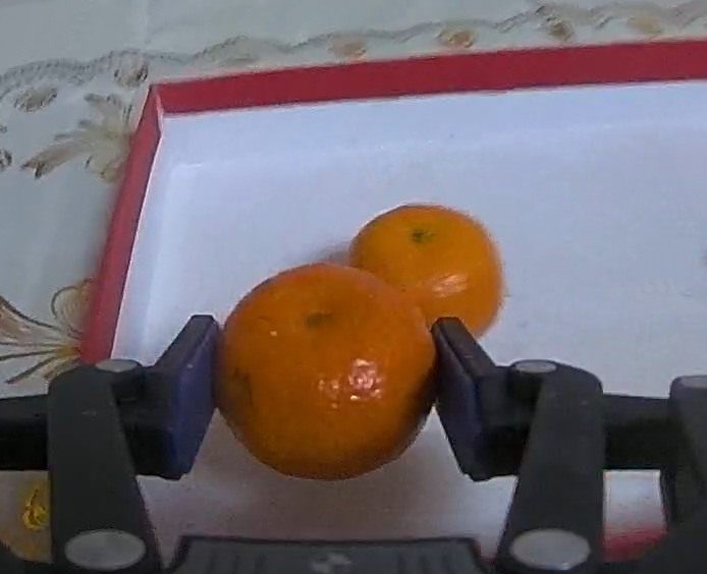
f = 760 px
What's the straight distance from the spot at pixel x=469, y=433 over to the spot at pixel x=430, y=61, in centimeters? Straight line: 18.9cm.
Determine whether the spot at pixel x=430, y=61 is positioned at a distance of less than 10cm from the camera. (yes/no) No
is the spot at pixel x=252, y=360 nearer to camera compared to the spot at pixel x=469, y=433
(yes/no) No
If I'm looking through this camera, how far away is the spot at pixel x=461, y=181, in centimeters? Roughly 26.5cm from the viewpoint.
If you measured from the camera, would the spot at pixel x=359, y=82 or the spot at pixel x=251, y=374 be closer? the spot at pixel x=251, y=374
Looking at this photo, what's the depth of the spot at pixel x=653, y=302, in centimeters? Estimated at 22.2cm.
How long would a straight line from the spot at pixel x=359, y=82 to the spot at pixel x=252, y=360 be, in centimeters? Roughly 16.4cm.
